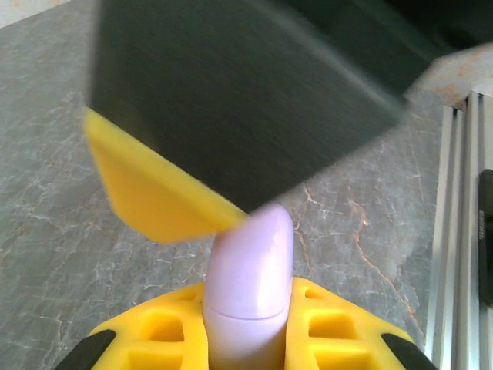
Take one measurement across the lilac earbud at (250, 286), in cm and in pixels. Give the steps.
Physical size ≈ 1.9 cm
Opposite edges: (206, 283), (290, 290)
Size in the image = sqrt((290 - 206)^2 + (290 - 283)^2) = 84 px
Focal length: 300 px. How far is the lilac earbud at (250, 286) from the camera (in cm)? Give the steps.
Depth = focal length * physical size / size in the image = 300 * 1.9 / 84 = 6.8 cm
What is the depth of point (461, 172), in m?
0.427
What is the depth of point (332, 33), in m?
0.049
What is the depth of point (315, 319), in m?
0.068
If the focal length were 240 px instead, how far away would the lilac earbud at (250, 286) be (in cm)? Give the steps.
Depth = focal length * physical size / size in the image = 240 * 1.9 / 84 = 5.4 cm
